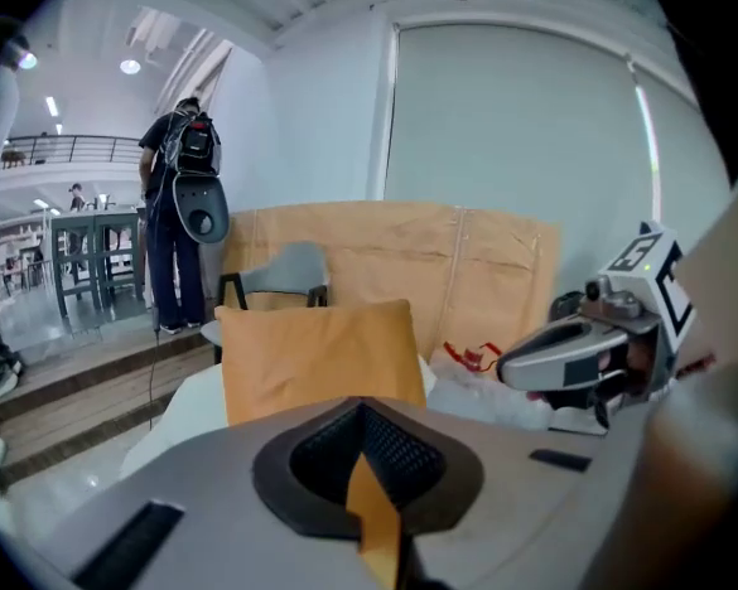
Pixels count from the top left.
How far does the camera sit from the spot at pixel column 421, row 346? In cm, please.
83.1 cm
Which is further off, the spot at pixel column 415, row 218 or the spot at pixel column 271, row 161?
the spot at pixel column 271, row 161
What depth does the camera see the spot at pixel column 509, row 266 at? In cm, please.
65.2 cm
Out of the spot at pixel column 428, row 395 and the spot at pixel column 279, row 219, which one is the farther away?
the spot at pixel column 279, row 219
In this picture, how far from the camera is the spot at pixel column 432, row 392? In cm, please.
44.8 cm
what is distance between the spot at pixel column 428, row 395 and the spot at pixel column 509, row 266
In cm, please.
57.6 cm
